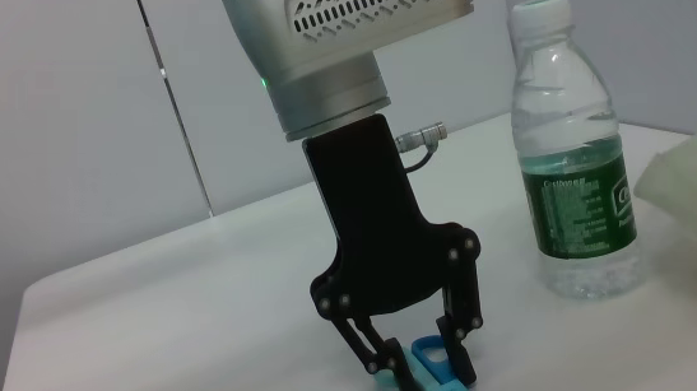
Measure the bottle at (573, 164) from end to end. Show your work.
True size ≈ 17.8 cm
Opposite edges: (537, 0), (602, 296)
Size in the image = √((602 − 537)² + (296 − 0)²) = 303 px
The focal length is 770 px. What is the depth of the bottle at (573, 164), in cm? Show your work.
Depth = focal length × true size ÷ size in the image = 770 × 17.8 ÷ 303 = 45.2 cm
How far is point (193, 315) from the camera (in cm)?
59.2
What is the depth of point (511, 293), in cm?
49.6
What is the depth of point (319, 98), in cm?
35.8
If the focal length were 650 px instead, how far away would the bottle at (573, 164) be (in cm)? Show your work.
Depth = focal length × true size ÷ size in the image = 650 × 17.8 ÷ 303 = 38.2 cm
